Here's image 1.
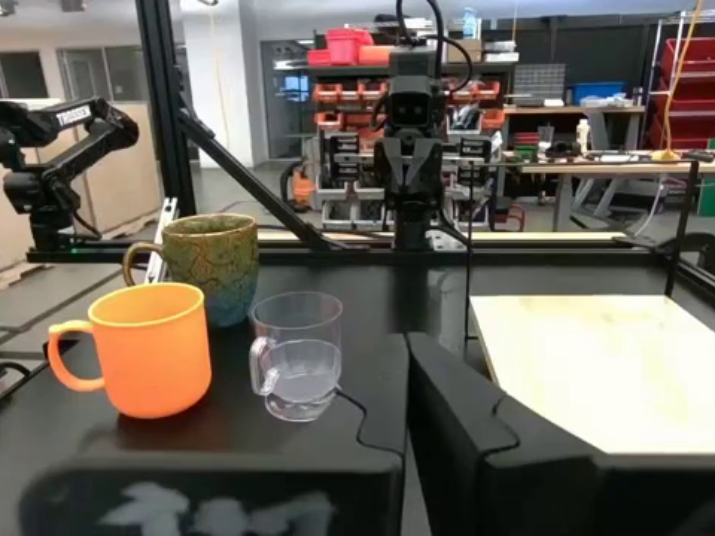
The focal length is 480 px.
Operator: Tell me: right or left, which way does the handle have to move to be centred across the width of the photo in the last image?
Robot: right
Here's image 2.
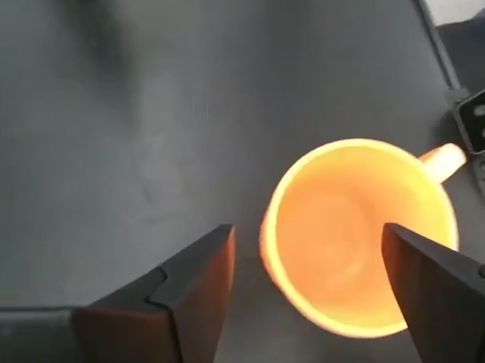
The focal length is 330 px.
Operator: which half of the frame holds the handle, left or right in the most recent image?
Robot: right
